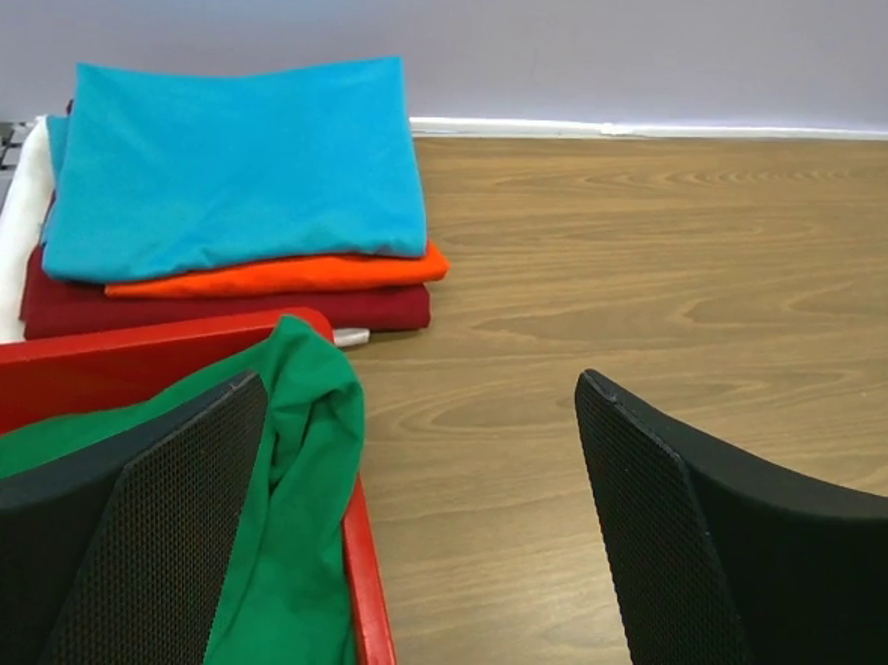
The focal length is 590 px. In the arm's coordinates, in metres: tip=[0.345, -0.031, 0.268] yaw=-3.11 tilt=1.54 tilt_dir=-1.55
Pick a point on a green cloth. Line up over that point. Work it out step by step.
Green cloth: at (285, 596)
Where the gripper would land: (381, 569)
Error right in the image ≈ -0.047 m
Error up in the image ≈ -0.007 m
Image right, in the arm's axes = (cos(yaw), sin(yaw)) = (cos(-3.11), sin(-3.11)) = (-1.000, -0.032)
Image up, in the arm's axes = (-sin(yaw), cos(yaw)) = (0.032, -1.000)
Move = error right * image right + error up * image up = -0.047 * (-1.000, -0.032) + (-0.007) * (0.032, -1.000) = (0.047, 0.009) m
Target = tip + move = (0.345, -0.031) + (0.047, 0.009) = (0.392, -0.022) m
Distance to move = sqrt(0.047^2 + 0.009^2) = 0.048 m
Lined up before the move (within 0.02 m)? 0.048 >= 0.02, so no
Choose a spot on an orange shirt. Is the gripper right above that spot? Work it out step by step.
Orange shirt: at (328, 273)
Where the gripper would land: (381, 569)
Error right in the image ≈ -0.047 m
Error up in the image ≈ 0.195 m
Image right, in the arm's axes = (cos(yaw), sin(yaw)) = (cos(-3.11), sin(-3.11)) = (-1.000, -0.032)
Image up, in the arm's axes = (-sin(yaw), cos(yaw)) = (0.032, -1.000)
Move = error right * image right + error up * image up = -0.047 * (-1.000, -0.032) + 0.195 * (0.032, -1.000) = (0.053, -0.193) m
Target = tip + move = (0.345, -0.031) + (0.053, -0.193) = (0.398, -0.224) m
Distance to move = sqrt(0.053^2 + (-0.193)^2) = 0.200 m
Lined up (within 0.02 m)? 0.200 >= 0.02, so no
